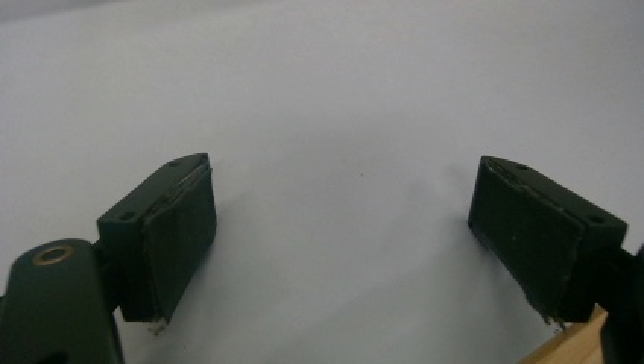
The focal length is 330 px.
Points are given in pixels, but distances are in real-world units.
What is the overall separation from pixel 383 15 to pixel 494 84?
68 millimetres

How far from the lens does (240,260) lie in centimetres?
9.7

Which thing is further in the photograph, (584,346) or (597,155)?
(597,155)

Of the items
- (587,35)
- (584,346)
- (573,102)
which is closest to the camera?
(584,346)

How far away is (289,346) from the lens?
3.32 inches

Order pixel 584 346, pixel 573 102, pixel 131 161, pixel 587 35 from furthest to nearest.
pixel 587 35 → pixel 573 102 → pixel 131 161 → pixel 584 346

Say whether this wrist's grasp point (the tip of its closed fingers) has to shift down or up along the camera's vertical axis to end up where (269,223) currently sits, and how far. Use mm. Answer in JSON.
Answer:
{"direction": "down", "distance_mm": 18}

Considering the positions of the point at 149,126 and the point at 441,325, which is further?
the point at 149,126

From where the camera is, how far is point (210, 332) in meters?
0.086

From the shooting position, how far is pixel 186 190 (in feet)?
0.248

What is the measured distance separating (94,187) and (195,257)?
2.18 inches

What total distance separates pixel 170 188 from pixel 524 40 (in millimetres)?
177

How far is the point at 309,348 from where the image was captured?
0.276ft

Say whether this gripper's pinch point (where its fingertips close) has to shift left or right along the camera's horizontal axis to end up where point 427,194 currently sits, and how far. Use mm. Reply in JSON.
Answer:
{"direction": "right", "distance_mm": 31}

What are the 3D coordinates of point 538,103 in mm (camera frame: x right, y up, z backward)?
(90, 33, -137)

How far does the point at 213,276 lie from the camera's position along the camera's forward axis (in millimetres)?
94

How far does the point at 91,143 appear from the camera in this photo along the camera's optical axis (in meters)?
0.121

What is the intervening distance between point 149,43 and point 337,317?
150mm

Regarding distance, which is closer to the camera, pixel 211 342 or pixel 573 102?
pixel 211 342

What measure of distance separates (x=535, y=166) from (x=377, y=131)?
58 mm

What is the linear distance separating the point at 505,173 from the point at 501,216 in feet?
0.036

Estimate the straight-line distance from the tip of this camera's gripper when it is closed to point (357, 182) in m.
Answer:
0.010

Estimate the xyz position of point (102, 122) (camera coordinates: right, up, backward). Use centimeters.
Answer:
(-8.5, 2.3, -12.7)

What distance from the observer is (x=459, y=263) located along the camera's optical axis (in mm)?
97

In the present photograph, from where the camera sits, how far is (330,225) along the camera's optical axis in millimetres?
104

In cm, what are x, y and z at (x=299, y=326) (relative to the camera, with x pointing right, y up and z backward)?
(-0.6, -3.8, -8.7)

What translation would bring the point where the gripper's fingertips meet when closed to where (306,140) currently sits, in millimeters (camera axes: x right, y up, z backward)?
(-11, 11, -16)
